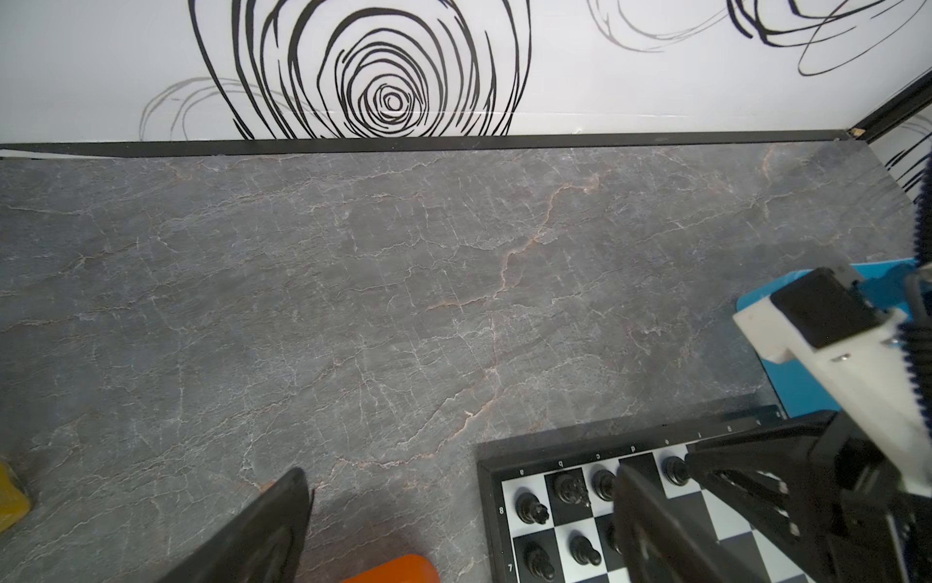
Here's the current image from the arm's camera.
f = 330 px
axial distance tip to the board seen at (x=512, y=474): 0.10 m.
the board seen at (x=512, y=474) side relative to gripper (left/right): Right.
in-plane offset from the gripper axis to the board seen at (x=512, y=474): Right by 0.04 m, then down by 0.13 m.
